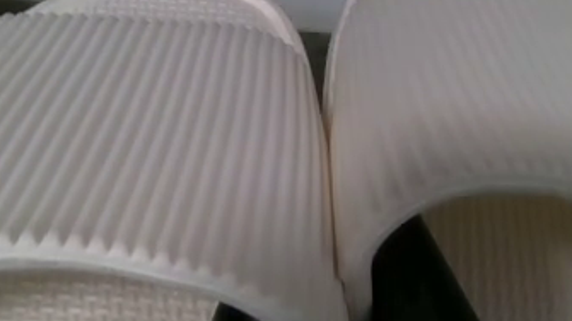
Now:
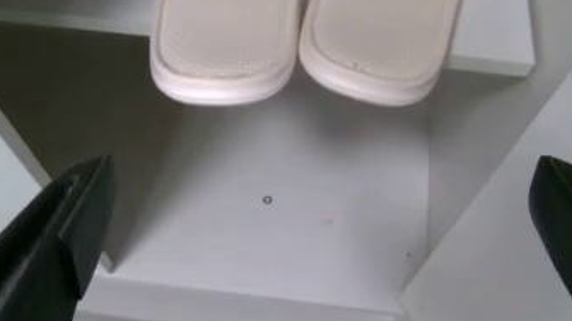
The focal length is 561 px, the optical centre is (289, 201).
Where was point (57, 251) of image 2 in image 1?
on the gripper
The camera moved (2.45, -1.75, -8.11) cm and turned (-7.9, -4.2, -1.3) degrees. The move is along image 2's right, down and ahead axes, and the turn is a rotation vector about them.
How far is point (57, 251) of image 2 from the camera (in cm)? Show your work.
Same point in image 1: it moves with the camera, so can't triangulate
Estimated depth ~ 9.9 cm
